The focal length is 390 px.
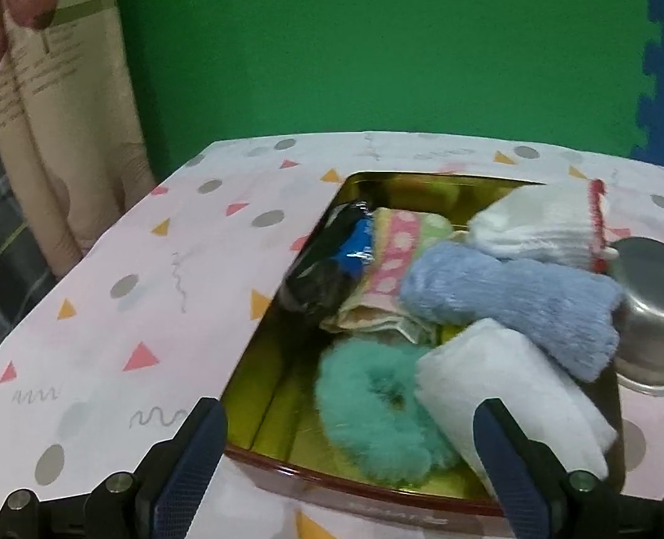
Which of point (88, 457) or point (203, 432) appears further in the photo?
point (88, 457)

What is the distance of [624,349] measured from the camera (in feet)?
0.581

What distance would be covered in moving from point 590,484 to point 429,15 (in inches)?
19.06

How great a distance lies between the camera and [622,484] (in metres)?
0.096

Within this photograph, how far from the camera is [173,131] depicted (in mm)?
624

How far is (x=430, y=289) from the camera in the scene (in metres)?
0.179

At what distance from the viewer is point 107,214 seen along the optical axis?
49.0 cm

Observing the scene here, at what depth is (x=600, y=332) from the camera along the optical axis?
0.117 metres

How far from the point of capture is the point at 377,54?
437mm

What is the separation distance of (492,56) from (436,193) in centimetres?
24.4

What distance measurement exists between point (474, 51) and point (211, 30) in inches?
14.81

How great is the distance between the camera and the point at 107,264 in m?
0.362

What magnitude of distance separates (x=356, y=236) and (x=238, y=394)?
0.417 feet

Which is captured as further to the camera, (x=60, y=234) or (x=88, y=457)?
(x=60, y=234)

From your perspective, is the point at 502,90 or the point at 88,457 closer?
the point at 88,457

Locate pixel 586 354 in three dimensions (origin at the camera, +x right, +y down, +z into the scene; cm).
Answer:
(9.8, 3.1, 12.2)

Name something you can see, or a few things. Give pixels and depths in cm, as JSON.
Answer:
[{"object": "blue fuzzy cloth", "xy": [515, 302], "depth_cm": 14.5}, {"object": "teal scrunchie", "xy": [378, 414], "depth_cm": 16.8}, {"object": "open tin", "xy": [253, 377], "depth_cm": 18.4}, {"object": "white knit glove", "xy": [541, 221], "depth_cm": 17.7}, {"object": "white folded cloth", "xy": [515, 396], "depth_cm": 12.4}]

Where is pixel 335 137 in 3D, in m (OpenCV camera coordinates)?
(0.004, -0.178, 0.499)
